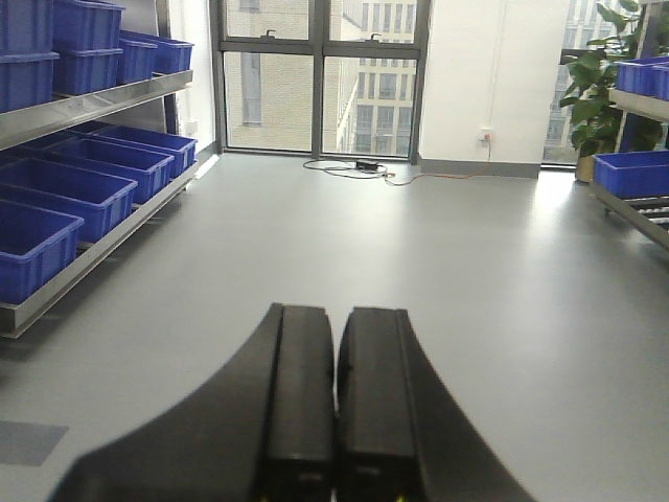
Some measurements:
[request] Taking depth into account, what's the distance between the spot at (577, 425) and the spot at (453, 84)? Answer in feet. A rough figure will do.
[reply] around 9ft
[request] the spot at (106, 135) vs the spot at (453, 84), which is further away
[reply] the spot at (453, 84)
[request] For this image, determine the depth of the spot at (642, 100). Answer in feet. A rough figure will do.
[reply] around 8ft
